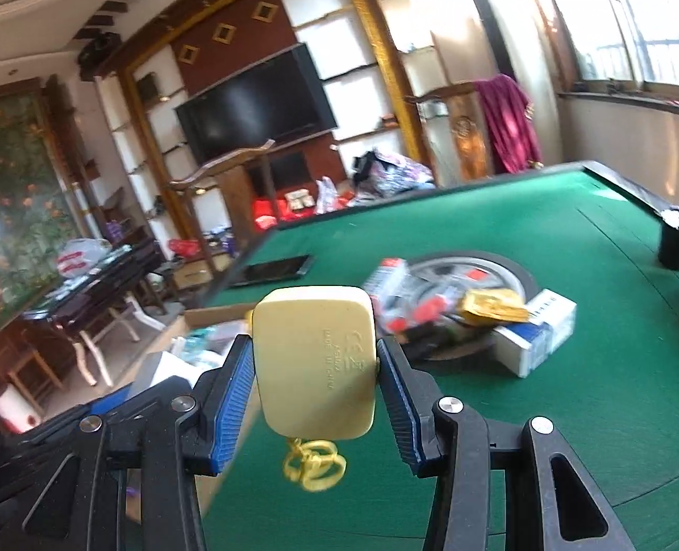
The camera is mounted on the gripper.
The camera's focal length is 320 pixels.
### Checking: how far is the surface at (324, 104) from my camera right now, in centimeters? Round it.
The range from the camera to the surface at (324, 104) is 200 cm.

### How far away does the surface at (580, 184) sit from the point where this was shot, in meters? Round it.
The camera is separated from the surface at (580, 184) by 0.50 m.

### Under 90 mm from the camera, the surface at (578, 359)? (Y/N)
N

